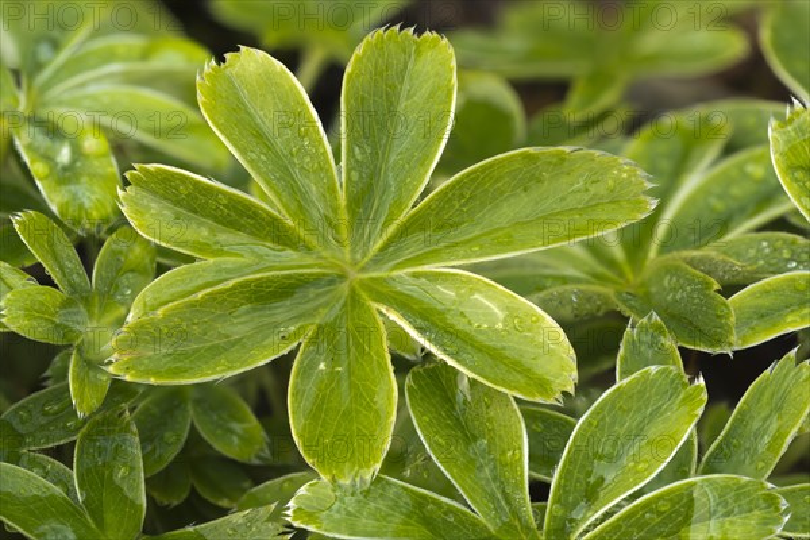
So how far is the central leaf rosette @ (x=358, y=247) from the green leaf @ (x=509, y=213)? Measure in centimetres. 1.4
how wide the green leaf @ (x=509, y=213) is? Measure in centimetres. 0.8
The green leaf @ (x=509, y=213) — depth? Measure in centimetres. 12.1
Can you estimate how wide the central leaf rosette @ (x=358, y=247) actually is? Measure in centimetres. 4.5
